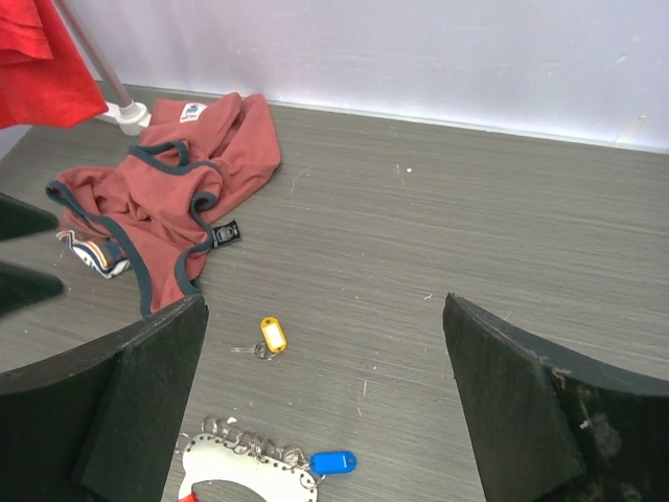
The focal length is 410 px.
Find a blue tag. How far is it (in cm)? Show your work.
Location: (326, 462)
Endpoints: (309, 464), (356, 461)
Apparent span = √((356 - 309)² + (464 - 461)²) = 47 px
Actual span ≈ 4.8 cm
Distance from the camera = focal length · actual span / apparent span = 410 · 4.8 / 47 = 41.9 cm
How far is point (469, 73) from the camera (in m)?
0.60
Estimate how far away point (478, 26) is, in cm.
54.4
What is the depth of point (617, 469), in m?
0.06
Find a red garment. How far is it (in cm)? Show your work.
Location: (203, 157)
Endpoints: (117, 242), (273, 124)
Apparent span = √((273 - 117)² + (242 - 124)²) = 196 px
Actual span ≈ 30.8 cm
Distance from the camera = focal length · actual span / apparent span = 410 · 30.8 / 196 = 64.4 cm
